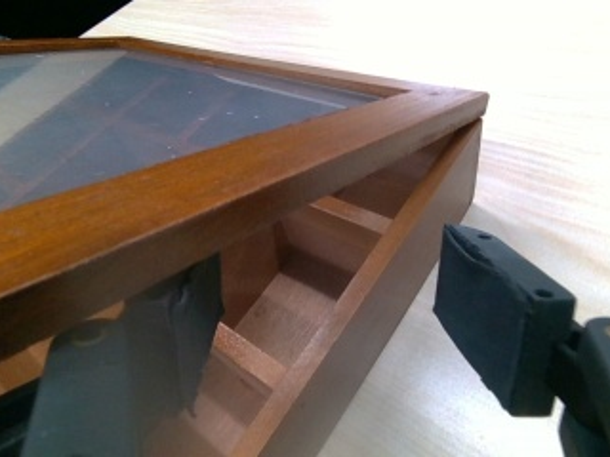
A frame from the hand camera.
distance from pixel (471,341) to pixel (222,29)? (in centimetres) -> About 41.1 centimetres.
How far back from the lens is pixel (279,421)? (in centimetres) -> 10.3 centimetres.
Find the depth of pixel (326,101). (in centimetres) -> It's about 19.1 centimetres away.
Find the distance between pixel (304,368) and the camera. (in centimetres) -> Roughly 11.4 centimetres from the viewpoint.
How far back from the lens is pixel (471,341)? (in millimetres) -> Looks like 90 millimetres.
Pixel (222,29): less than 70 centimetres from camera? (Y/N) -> Y
